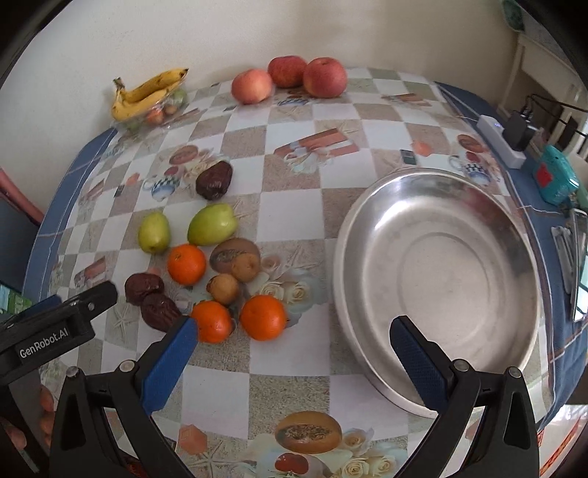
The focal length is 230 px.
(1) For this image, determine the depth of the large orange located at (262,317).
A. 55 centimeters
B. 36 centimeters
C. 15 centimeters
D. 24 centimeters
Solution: C.
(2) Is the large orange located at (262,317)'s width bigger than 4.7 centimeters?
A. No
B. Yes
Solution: A.
